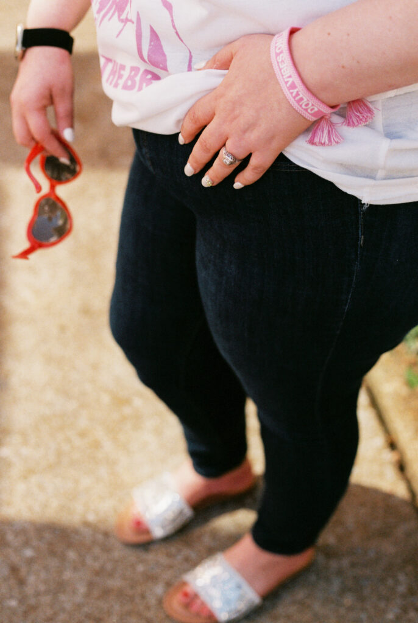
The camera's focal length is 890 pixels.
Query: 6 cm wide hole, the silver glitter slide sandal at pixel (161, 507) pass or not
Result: no
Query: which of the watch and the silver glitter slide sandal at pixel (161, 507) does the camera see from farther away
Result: the silver glitter slide sandal
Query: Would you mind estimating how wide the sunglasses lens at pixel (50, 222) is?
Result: approximately 5.3 cm
